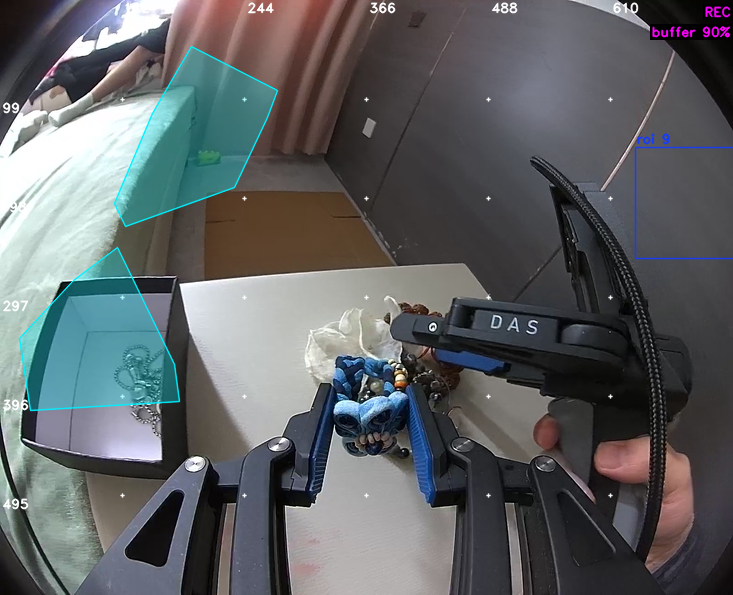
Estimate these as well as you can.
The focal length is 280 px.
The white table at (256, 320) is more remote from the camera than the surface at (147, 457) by 4in.
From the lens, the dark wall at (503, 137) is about 23in away.
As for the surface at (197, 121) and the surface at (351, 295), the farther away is the surface at (197, 121).
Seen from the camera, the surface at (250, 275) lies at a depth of 32in.
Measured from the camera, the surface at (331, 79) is 41in away.
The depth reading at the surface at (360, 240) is 43in.
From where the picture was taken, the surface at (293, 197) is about 45in away.
